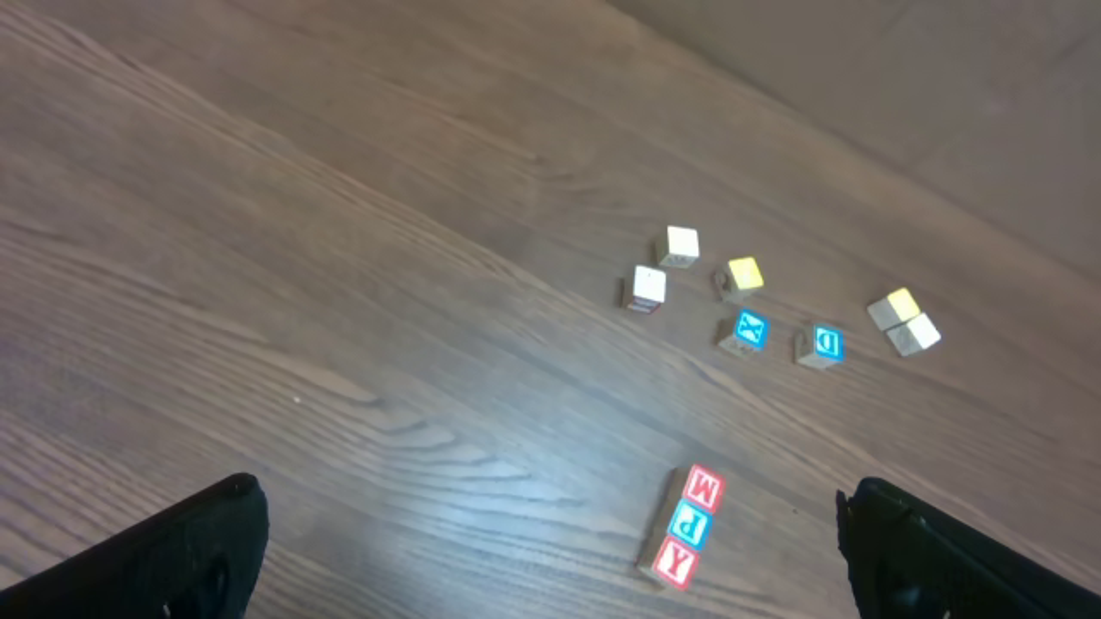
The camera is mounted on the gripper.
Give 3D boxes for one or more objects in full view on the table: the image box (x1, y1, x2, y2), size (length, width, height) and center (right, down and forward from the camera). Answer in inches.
1. white cube: [623, 265, 666, 313], [1.3, 1.3, 1.2], [3.2, -0.6, 20.2] in
2. white cube: [655, 225, 700, 268], [1.3, 1.3, 1.2], [4.7, -2.2, 21.2] in

